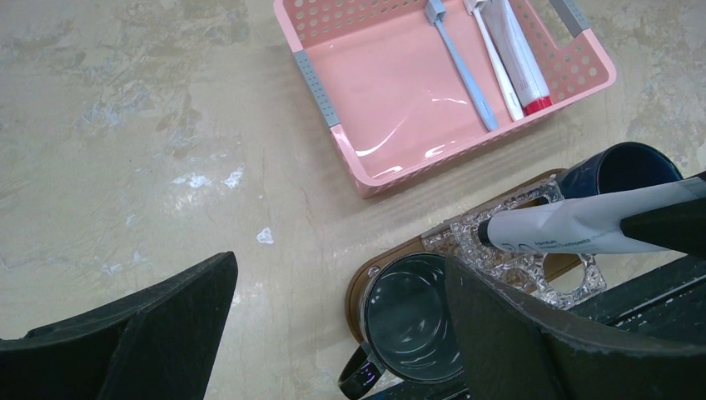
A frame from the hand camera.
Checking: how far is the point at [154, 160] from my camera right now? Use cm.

Roughly 37.1 centimetres from the viewpoint.

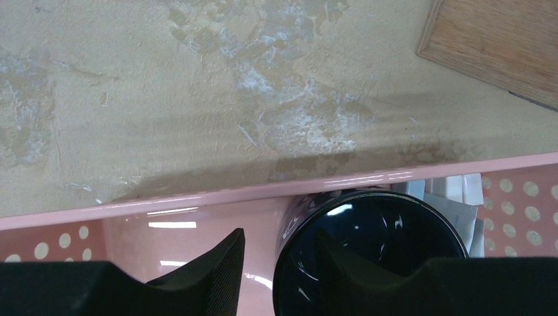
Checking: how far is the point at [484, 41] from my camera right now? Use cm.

Roughly 20.0 centimetres from the viewpoint.

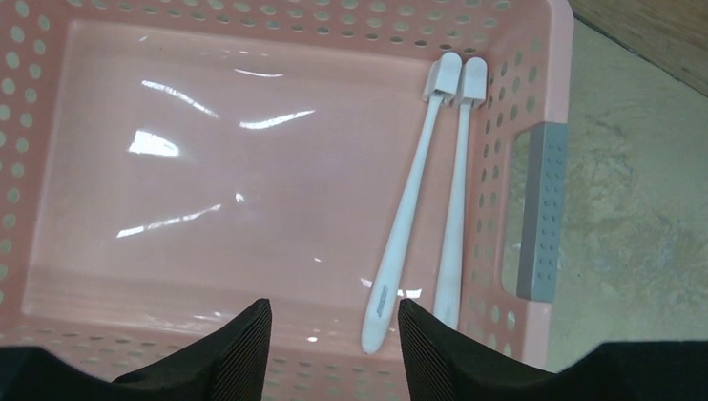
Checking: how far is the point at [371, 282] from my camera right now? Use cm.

Roughly 25.8 centimetres from the viewpoint.

